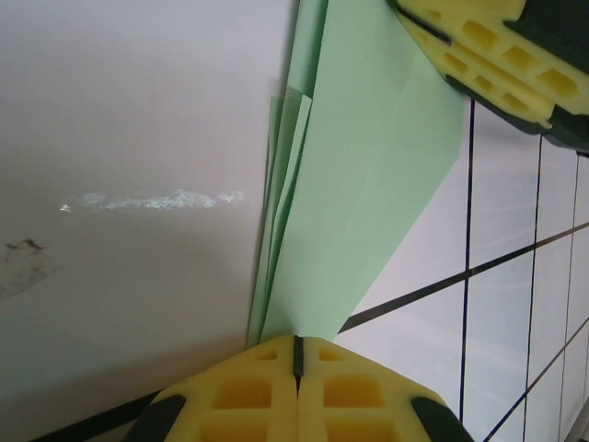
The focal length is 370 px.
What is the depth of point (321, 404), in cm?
6.2
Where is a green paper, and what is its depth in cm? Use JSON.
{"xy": [381, 147], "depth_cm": 11.7}
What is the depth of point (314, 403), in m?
0.062
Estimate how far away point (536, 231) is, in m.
0.232
